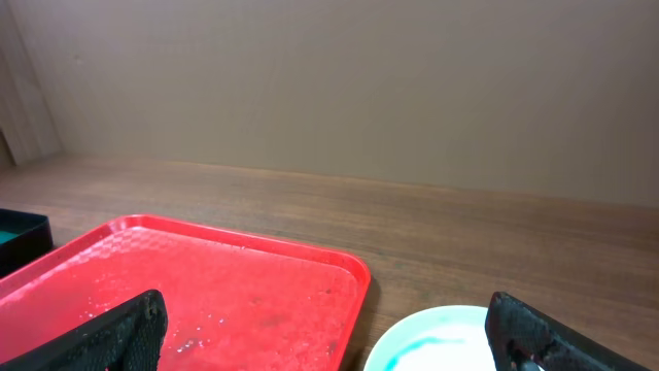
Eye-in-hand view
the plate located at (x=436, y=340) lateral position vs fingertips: right: 3.7 in
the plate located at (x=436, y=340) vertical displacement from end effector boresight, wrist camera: down: 6.8 in
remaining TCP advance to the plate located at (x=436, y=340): 5.3 in
